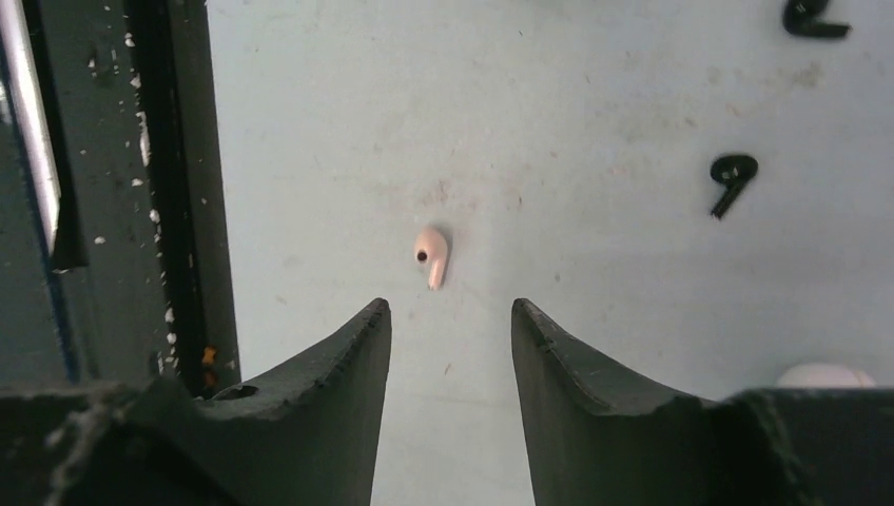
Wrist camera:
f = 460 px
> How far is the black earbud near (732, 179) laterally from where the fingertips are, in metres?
0.128 metres to the right
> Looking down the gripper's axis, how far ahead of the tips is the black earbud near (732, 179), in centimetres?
approx. 7.4 centimetres
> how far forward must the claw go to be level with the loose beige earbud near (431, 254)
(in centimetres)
approx. 6.2 centimetres
